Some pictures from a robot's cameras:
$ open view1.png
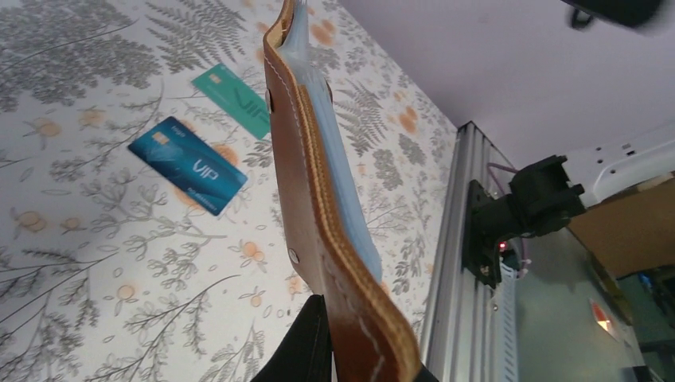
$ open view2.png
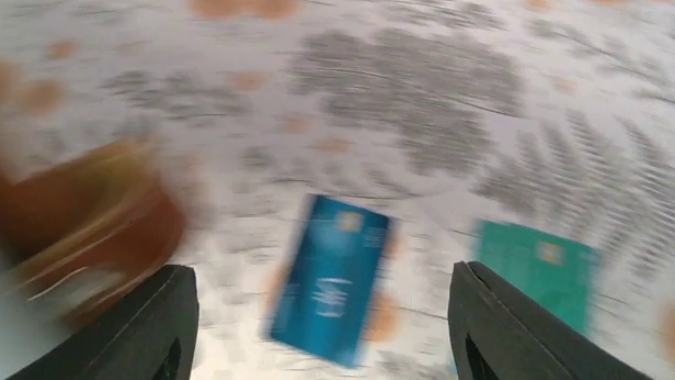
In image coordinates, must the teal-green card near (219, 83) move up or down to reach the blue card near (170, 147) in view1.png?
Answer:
Down.
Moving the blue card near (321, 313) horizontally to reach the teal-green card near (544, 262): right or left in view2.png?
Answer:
Right.
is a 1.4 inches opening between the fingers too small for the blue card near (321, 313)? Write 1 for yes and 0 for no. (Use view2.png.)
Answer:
1
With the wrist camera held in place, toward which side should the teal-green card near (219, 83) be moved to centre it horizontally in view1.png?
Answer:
Right.
